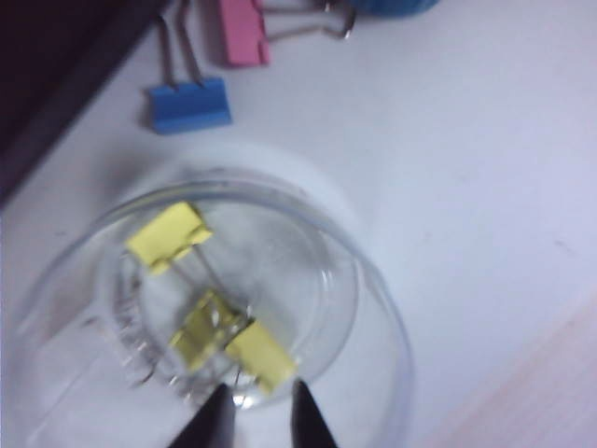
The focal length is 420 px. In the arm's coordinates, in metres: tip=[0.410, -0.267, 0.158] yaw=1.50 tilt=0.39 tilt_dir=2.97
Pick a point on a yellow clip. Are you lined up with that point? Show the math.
Yellow clip: at (164, 240)
Where the gripper would land: (274, 300)
Offset right in the picture ≈ -0.038 m
Offset up in the picture ≈ 0.025 m
Picture right, in the arm's axes = (cos(yaw), sin(yaw)) = (cos(1.50), sin(1.50)) = (0.071, 0.997)
Picture up, in the arm's axes = (-sin(yaw), cos(yaw)) = (-0.997, 0.071)
Move = offset right × picture right + offset up × picture up = -0.038 × (0.071, 0.997) + 0.025 × (-0.997, 0.071) = (-0.028, -0.036) m
Goal = tip + move = (0.410, -0.267) + (-0.028, -0.036) = (0.382, -0.303) m
Distance to move = √((-0.028)² + (-0.036)²) = 0.046 m
Lined up (within 0.02 m)? 0.046 ≥ 0.02, so no
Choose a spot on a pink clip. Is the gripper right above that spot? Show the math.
Pink clip: at (247, 47)
Where the gripper would land: (274, 300)
Offset right in the picture ≈ -0.010 m
Offset up in the picture ≈ 0.091 m
Picture right, in the arm's axes = (cos(yaw), sin(yaw)) = (cos(1.50), sin(1.50)) = (0.071, 0.997)
Picture up, in the arm's axes = (-sin(yaw), cos(yaw)) = (-0.997, 0.071)
Move = offset right × picture right + offset up × picture up = -0.010 × (0.071, 0.997) + 0.091 × (-0.997, 0.071) = (-0.091, -0.004) m
Goal = tip + move = (0.410, -0.267) + (-0.091, -0.004) = (0.319, -0.271) m
Distance to move = √((-0.091)² + (-0.004)²) = 0.091 m
Lined up (within 0.02 m)? 0.091 ≥ 0.02, so no
